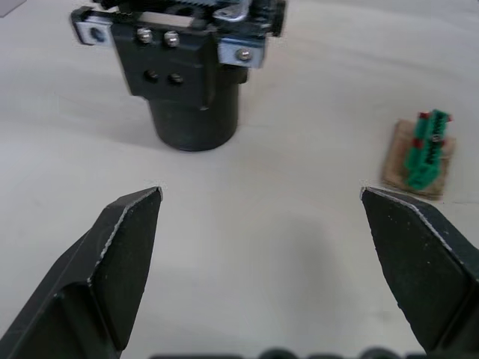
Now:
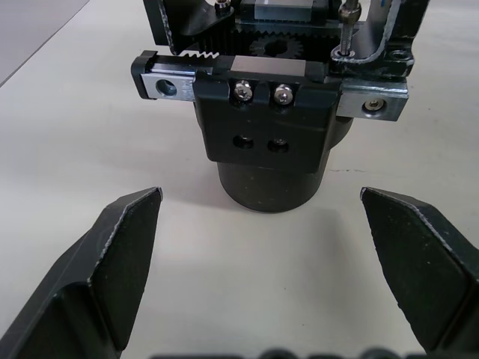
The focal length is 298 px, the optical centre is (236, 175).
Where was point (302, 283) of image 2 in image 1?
[205, 200]
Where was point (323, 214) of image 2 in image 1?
[233, 155]
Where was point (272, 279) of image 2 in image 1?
[183, 197]
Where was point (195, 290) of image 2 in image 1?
hidden
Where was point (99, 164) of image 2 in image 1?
[57, 113]
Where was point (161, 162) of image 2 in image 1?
[110, 113]
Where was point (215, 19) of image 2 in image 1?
out of view
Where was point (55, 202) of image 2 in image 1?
[17, 139]
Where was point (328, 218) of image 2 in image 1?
[236, 158]
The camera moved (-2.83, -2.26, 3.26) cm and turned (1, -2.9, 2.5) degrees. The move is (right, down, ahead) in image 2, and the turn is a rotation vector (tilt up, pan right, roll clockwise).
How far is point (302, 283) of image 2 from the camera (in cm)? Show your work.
Match in image 1: (205, 200)
Lens distortion: small
Without the rotation = (205, 200) rotated by (-1, 2.9, -2.5) degrees = (221, 206)
Disparity in x = 221 - 302 = -81 px
Pixels from centre = 221 - 236 = -15 px
Depth = (focal length · move right - pixels from centre · move ahead) / disparity = (298 · (-2.83) - (-15) · 3.26) / (-81) = (-843.34 - (-48.9)) / (-81) = -794.44 / (-81) = 9.8 cm
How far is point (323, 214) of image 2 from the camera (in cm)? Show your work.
Match in image 1: (233, 155)
Lens distortion: small
Without the rotation = (233, 155) rotated by (-1, 2.9, -2.5) degrees = (247, 160)
Disparity in x = 247 - 323 = -76 px
Pixels from centre = 247 - 236 = 11 px
Depth = (focal length · move right - pixels from centre · move ahead) / disparity = (298 · (-2.83) - 11 · 3.26) / (-76) = (-843.34 - 35.86) / (-76) = -879.2 / (-76) = 11.6 cm
